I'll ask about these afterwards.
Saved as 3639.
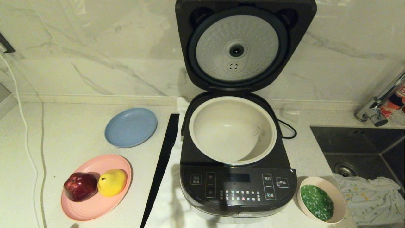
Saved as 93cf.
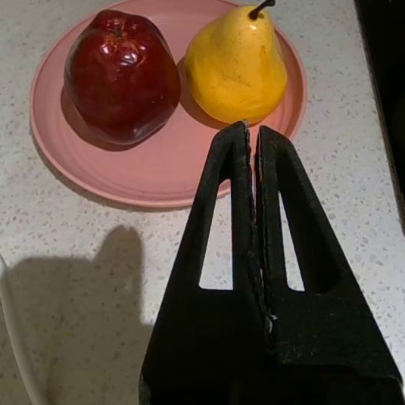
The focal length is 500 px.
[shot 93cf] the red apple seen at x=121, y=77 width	3 inches.
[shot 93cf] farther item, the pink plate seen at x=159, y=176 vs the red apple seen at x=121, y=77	The pink plate.
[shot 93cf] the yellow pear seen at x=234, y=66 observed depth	12 inches.
